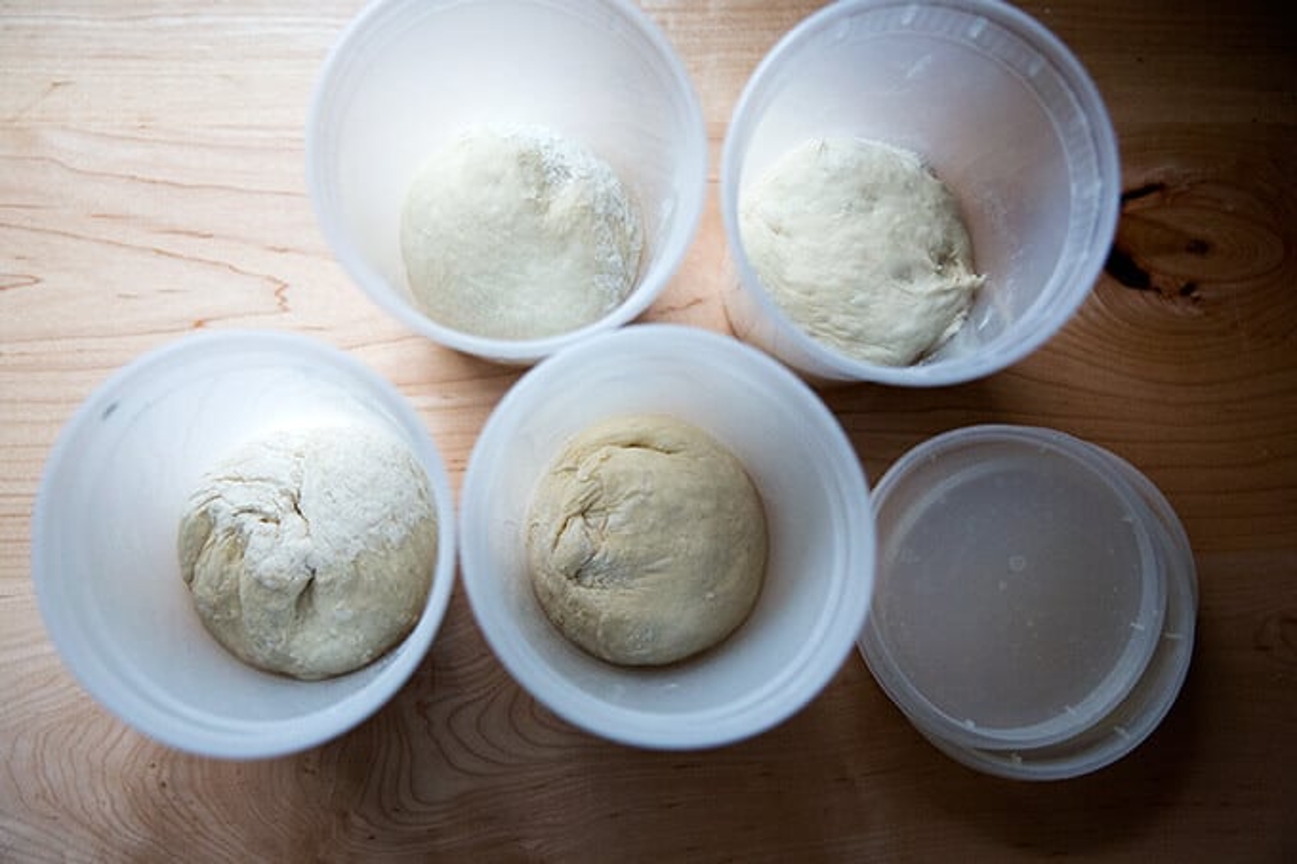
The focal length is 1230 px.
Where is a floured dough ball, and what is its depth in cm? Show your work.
Position in the image: (311, 550)
Edges: (199, 617), (426, 479)
Apparent span = √((426 − 199)² + (617 − 479)²) = 266 px
Real span ≈ 8.2 cm
Distance from the camera = focal length × real span ÷ apparent span = 1230 × 8.2 ÷ 266 = 37.9 cm
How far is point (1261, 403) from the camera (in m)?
0.445
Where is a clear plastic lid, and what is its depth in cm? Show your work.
Position in the image: (1013, 586)
Edges: (1006, 750), (1021, 430)
Apparent span = √((1021 − 1006)² + (750 − 430)²) = 320 px
Real span ≈ 11.4 cm
Distance from the camera = focal length × real span ÷ apparent span = 1230 × 11.4 ÷ 320 = 43.8 cm
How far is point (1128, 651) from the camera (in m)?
0.433
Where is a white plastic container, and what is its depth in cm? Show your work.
Position in the image: (140, 523)
Edges: (185, 748), (220, 332)
Apparent span = √((220 − 185)² + (748 − 332)²) = 417 px
Real span ≈ 12.5 cm
Distance from the camera = focal length × real span ÷ apparent span = 1230 × 12.5 ÷ 417 = 36.9 cm
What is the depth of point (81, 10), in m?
0.434
